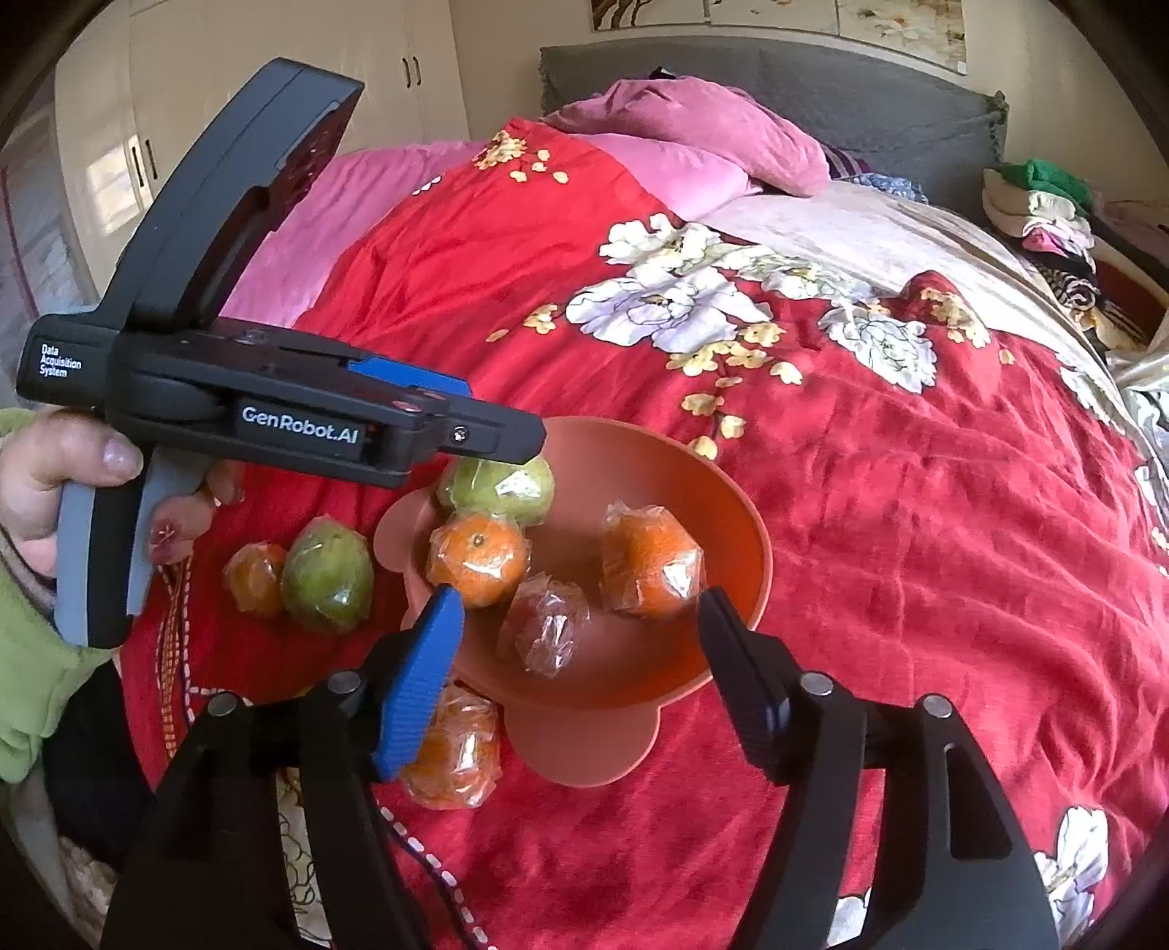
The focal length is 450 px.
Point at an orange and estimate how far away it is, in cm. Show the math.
Position in the image: (476, 552)
Endpoints: (430, 554), (527, 566)
Size in pixels = √((527 − 430)² + (566 − 554)²) = 98 px
Actual size ≈ 3.8 cm
Distance from the camera = focal length × actual size / size in pixels = 450 × 3.8 / 98 = 17.4 cm
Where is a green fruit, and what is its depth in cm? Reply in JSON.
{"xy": [326, 585], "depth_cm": 16.5}
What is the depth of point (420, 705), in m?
0.082
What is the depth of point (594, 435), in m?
0.221
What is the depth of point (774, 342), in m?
0.280
